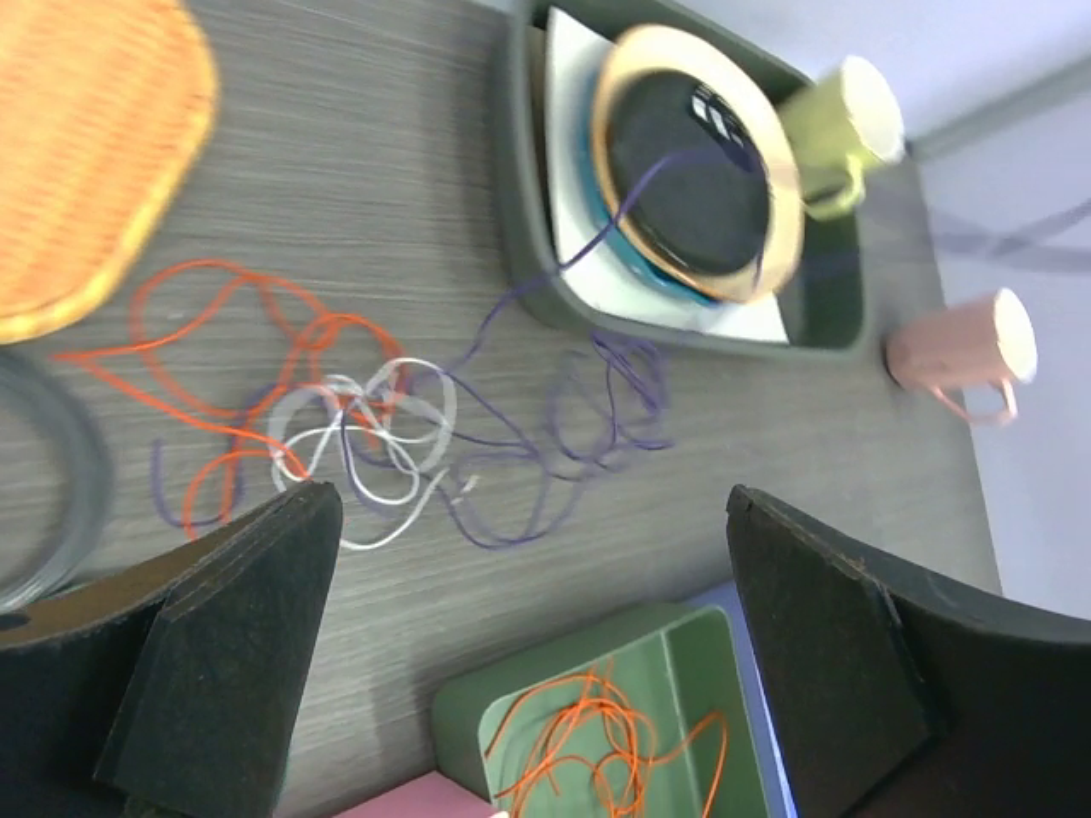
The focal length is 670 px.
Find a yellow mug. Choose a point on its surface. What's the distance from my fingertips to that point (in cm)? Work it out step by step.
Where the fingertips would meet: pixel (532, 494), depth ≈ 14.9 cm
Yellow mug: pixel (842, 123), depth ≈ 49.9 cm
Ahead = object depth - fingertip depth = 49.9 - 14.9 = 35.0 cm
Right of the fingertips ≈ 22.6 cm
Down from the fingertips ≈ -23.6 cm
Total distance = sqrt(ahead^2 + right^2 + down^2) = sqrt(35.0^2 + 22.6^2 + (-23.6)^2) = 47.9 cm
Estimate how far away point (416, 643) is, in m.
0.359
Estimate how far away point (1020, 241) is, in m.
0.771
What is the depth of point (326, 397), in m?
0.353
